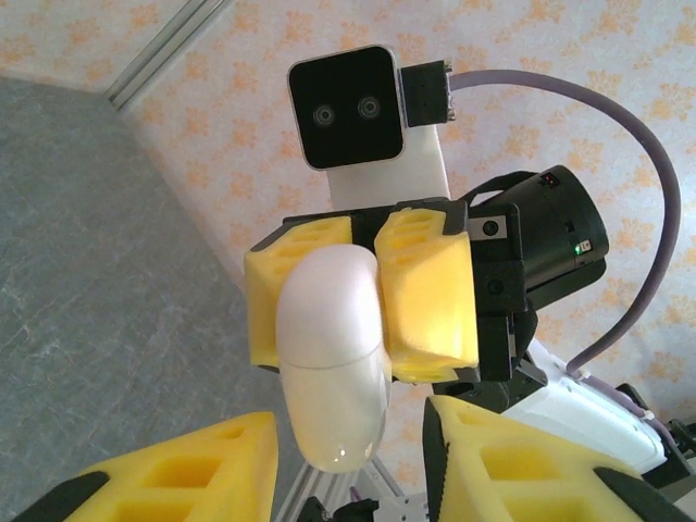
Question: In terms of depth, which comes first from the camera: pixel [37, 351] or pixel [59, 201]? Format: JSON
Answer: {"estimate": "pixel [37, 351]"}

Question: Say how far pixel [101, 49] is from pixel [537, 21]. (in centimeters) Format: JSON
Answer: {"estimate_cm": 67.2}

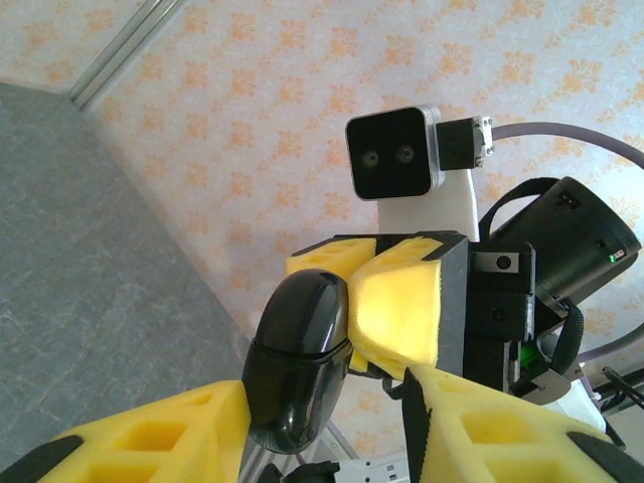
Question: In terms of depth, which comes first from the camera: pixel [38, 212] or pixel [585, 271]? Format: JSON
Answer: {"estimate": "pixel [585, 271]"}

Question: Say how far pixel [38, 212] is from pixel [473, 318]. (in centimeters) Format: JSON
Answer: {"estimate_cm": 58.9}

